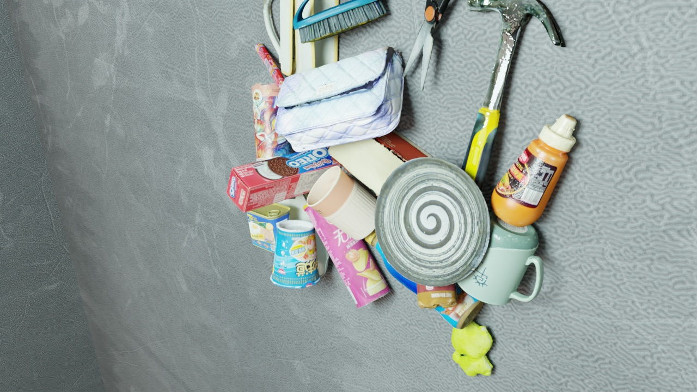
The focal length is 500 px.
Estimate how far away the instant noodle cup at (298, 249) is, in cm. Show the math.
Opposite edges: (295, 219), (295, 288)
Actual span across the view: about 13.1 cm
Apparent span = 288 - 219 = 69 px
Distance from the camera = focal length * actual span / apparent span = 500 * 13.1 / 69 = 94.9 cm
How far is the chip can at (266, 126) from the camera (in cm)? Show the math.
Opposite edges: (269, 83), (275, 157)
Actual span across the view: about 13.9 cm
Apparent span = sqrt((275 - 269)^2 + (157 - 83)^2) = 74 px
Distance from the camera = focal length * actual span / apparent span = 500 * 13.9 / 74 = 93.9 cm
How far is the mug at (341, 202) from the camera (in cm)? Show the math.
Opposite edges: (314, 182), (374, 229)
Actual span across the view: about 12.9 cm
Apparent span = sqrt((374 - 314)^2 + (229 - 182)^2) = 76 px
Distance from the camera = focal length * actual span / apparent span = 500 * 12.9 / 76 = 84.9 cm
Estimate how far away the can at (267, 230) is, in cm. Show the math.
Opposite edges: (273, 203), (273, 252)
Actual span across the view: about 9.9 cm
Apparent span = 252 - 203 = 49 px
Distance from the camera = focal length * actual span / apparent span = 500 * 9.9 / 49 = 101.0 cm
